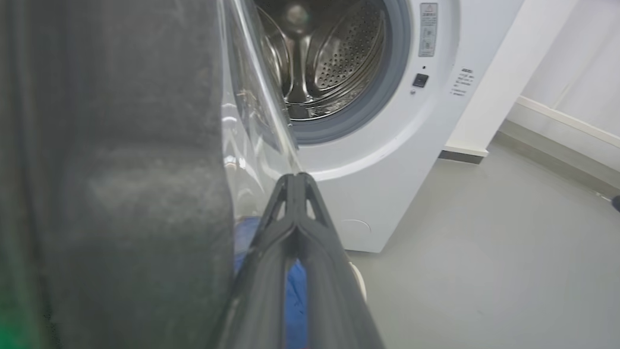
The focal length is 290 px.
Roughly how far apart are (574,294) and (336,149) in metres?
0.872

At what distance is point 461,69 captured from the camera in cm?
48.1

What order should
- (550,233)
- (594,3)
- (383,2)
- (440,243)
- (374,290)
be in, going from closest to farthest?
1. (383,2)
2. (374,290)
3. (440,243)
4. (550,233)
5. (594,3)

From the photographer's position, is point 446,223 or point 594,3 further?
point 594,3

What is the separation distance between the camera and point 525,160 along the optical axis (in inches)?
60.16

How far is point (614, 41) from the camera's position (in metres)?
1.392

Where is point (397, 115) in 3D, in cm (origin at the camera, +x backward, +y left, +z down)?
(-54.9, -16.3, -11.2)

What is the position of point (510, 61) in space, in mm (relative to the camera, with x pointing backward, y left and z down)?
(-1090, -757, -428)

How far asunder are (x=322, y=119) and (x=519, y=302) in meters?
0.739

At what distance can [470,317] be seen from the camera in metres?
0.728

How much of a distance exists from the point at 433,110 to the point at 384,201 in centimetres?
22.9

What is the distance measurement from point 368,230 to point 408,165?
205 mm

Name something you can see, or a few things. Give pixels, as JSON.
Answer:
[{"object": "door", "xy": [101, 197]}]

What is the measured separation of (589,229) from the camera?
1.138 m

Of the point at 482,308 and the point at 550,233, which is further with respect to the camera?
the point at 550,233

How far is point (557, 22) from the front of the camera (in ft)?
3.312

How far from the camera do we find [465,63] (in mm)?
476

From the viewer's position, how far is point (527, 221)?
1098mm
